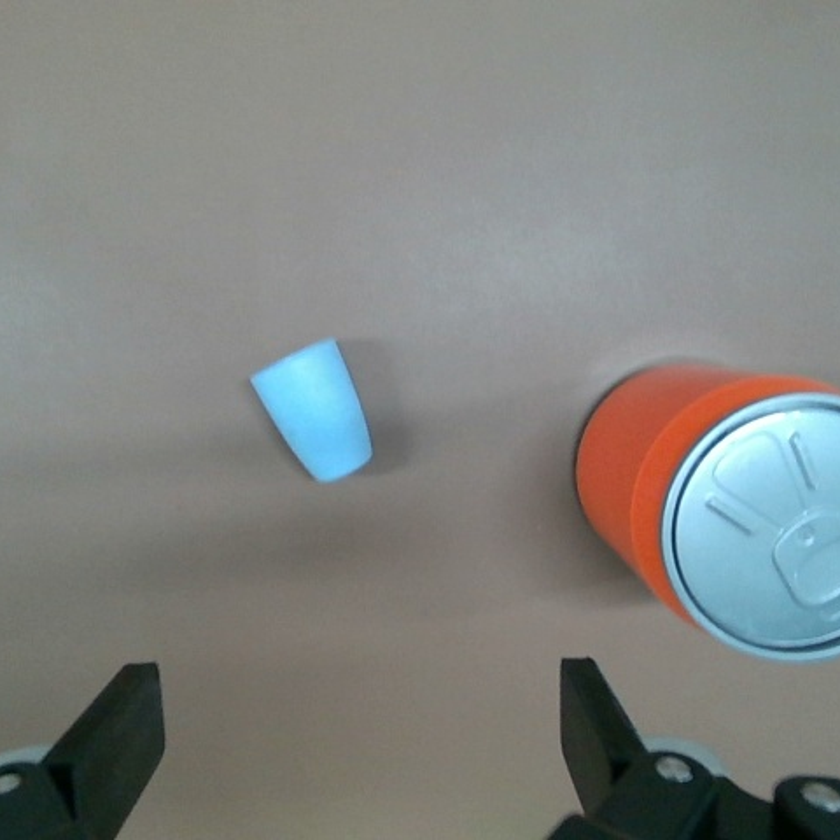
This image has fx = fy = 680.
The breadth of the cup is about 7.3 centimetres.
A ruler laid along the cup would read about 11.2 centimetres.
